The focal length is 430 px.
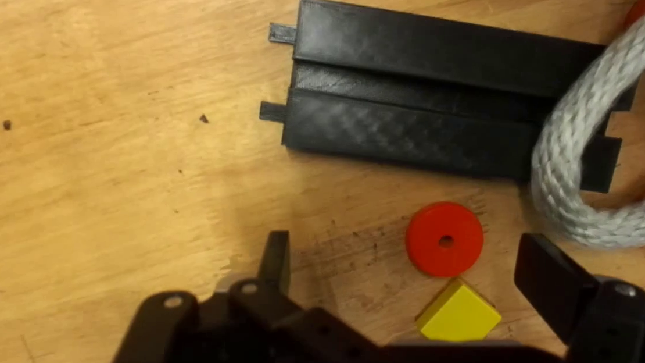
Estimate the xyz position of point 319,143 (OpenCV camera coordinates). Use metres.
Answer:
(-0.001, -0.017, 0.188)

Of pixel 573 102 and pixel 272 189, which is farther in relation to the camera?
pixel 272 189

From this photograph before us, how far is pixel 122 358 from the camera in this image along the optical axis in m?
0.088

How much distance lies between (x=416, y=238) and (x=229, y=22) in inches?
5.17

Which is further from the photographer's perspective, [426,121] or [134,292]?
[134,292]

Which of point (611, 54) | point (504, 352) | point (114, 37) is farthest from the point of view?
point (114, 37)

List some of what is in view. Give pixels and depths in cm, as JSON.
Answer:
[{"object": "small yellow block", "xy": [459, 316], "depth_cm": 20.7}]

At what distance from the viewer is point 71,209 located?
206 millimetres

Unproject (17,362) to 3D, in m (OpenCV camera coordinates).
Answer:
(-0.156, 0.093, 0.218)

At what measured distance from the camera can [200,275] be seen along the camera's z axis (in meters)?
0.212

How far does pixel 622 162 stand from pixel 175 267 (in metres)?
0.224

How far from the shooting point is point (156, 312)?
0.335ft

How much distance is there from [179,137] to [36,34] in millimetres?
76

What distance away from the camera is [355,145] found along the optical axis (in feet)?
0.618

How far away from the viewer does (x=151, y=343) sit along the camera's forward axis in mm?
92

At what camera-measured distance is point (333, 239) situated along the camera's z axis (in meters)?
0.211

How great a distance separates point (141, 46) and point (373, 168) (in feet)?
0.396

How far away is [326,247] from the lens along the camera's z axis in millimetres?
211
